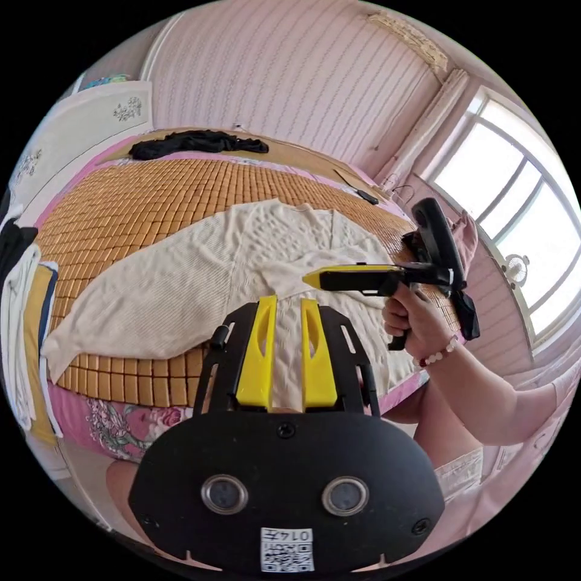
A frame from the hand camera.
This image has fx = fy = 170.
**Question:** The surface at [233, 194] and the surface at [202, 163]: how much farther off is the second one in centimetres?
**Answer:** The surface at [202, 163] is farther by 9 centimeters.

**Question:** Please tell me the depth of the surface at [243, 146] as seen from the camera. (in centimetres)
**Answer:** Close to 83 centimeters.

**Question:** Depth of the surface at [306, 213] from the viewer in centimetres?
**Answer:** Estimated at 55 centimeters.

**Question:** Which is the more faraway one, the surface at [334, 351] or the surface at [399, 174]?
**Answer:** The farther one is the surface at [399, 174].

